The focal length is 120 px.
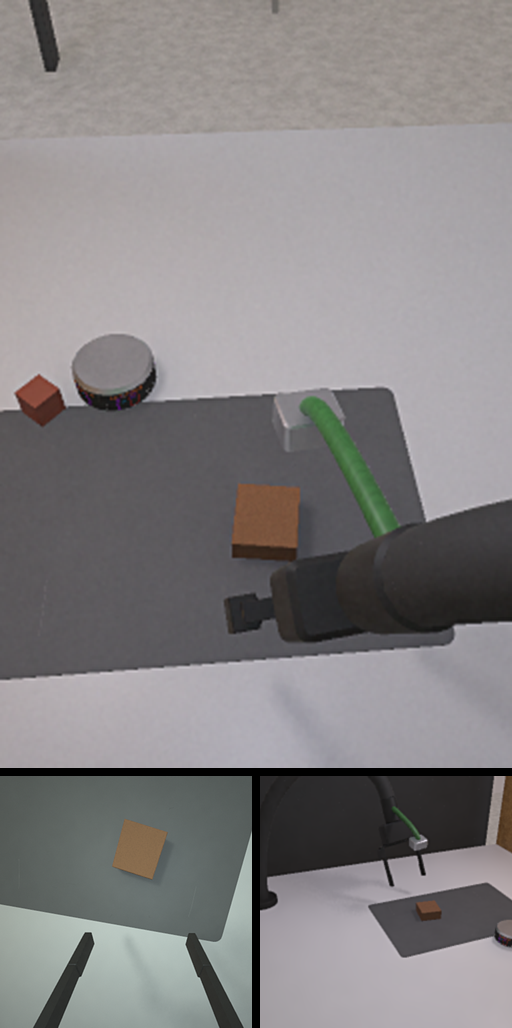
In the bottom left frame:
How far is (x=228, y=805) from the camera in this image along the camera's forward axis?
152mm

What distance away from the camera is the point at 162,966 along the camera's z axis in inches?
8.20

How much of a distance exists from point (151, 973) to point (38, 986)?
22.2cm

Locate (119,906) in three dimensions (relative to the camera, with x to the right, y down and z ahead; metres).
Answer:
(-0.009, 0.008, 0.206)

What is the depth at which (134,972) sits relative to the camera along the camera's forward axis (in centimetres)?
22.1

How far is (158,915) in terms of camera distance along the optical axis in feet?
0.640

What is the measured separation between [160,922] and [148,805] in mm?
172

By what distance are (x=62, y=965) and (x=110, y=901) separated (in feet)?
0.504

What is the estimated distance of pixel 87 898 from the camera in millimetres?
214

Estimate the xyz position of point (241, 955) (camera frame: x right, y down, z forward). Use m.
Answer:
(0.187, 0.086, 0.178)

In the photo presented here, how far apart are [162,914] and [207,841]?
124mm

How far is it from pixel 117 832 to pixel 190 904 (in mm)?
154

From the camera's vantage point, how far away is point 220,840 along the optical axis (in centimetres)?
16.0

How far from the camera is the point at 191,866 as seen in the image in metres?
0.173

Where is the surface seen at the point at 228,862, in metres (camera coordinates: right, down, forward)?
(0.148, -0.057, 0.162)

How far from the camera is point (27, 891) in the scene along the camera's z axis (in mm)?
234

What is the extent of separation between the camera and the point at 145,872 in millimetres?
162
